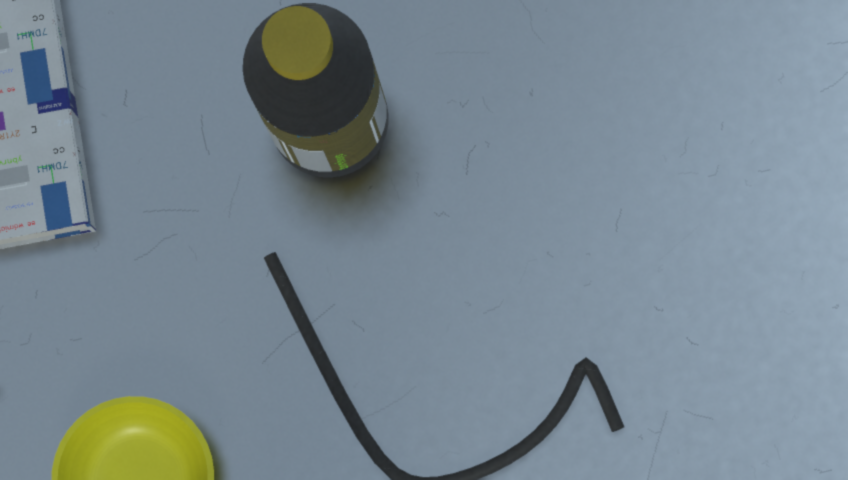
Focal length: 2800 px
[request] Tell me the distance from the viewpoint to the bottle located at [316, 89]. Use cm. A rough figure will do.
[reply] 124 cm
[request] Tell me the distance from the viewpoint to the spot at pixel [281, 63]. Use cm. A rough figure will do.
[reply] 122 cm
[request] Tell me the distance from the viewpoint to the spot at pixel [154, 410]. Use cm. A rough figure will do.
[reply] 134 cm
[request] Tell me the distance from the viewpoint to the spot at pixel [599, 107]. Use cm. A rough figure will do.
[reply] 137 cm
